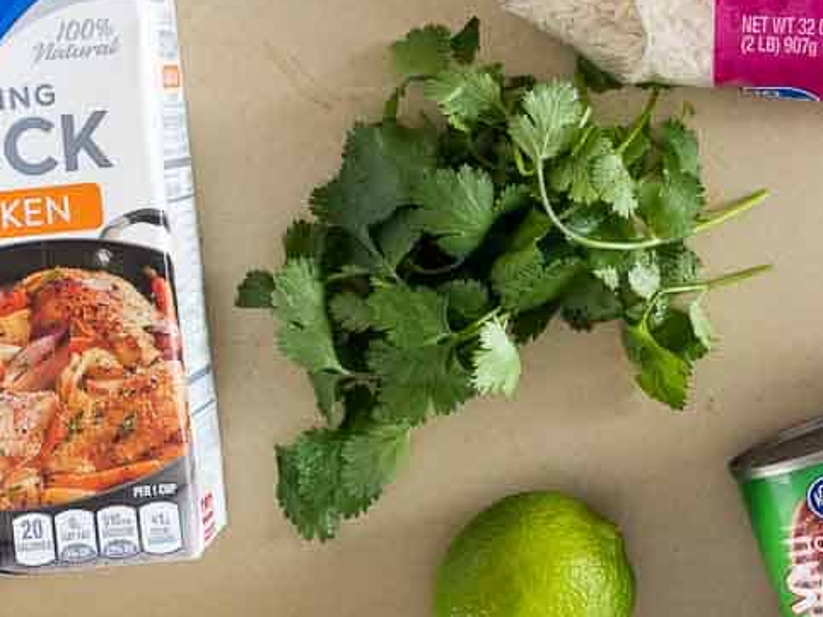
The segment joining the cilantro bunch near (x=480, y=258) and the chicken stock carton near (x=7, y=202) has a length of 12.4 centimeters.
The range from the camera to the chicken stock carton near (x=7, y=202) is 54.0 centimeters.
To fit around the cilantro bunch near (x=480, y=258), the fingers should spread 12.0 centimeters.
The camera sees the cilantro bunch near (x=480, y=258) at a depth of 55.3 centimeters.
